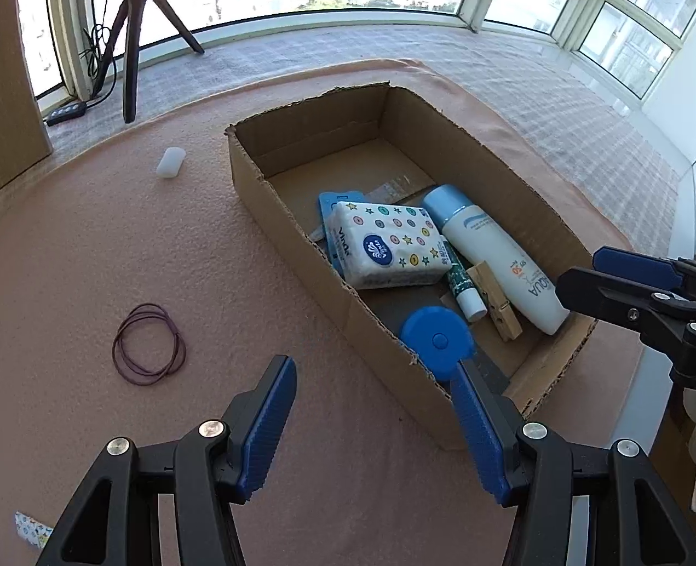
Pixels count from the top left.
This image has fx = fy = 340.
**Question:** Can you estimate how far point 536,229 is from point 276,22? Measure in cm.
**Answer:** 54.7cm.

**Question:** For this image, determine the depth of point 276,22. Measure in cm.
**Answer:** 45.2cm.

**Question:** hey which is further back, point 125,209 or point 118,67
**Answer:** Point 118,67.

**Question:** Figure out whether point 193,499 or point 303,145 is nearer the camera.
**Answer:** Point 193,499.

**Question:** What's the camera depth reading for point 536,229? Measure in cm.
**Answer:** 23.7cm.

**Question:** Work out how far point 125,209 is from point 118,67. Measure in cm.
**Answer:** 32.1cm.

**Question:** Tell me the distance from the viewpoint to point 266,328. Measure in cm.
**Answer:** 21.2cm.

